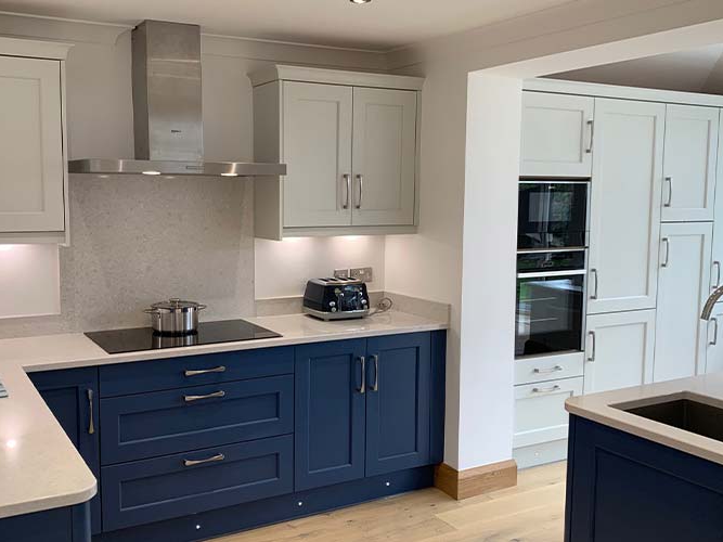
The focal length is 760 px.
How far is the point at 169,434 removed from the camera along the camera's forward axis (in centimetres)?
322

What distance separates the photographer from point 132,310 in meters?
3.66

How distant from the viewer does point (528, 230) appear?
413 cm

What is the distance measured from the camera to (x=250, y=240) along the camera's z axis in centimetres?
397

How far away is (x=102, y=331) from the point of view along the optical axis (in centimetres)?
357

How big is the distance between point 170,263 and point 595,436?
2199mm

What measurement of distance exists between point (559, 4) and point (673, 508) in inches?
79.8

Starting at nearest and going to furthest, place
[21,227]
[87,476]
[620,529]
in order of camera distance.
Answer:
[87,476]
[620,529]
[21,227]

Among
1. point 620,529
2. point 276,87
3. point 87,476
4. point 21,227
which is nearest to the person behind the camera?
point 87,476

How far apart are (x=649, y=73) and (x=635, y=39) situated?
205cm

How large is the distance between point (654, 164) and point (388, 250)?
5.36ft

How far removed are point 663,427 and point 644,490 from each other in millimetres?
204

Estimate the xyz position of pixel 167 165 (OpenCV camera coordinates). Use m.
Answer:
(-0.85, -0.46, 3.28)

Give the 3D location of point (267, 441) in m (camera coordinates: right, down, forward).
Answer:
(-0.43, 0.79, 3.48)

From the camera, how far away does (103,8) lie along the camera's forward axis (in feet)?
10.4

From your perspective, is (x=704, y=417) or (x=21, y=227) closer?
(x=704, y=417)

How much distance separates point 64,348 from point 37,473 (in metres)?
1.46

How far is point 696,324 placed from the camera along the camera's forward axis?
4903 mm

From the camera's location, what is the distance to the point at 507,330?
13.3ft

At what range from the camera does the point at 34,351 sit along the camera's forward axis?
10.2 ft

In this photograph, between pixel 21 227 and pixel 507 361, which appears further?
pixel 507 361

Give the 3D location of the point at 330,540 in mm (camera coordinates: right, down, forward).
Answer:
(-144, 1221, 3441)

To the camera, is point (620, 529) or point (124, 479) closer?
point (620, 529)
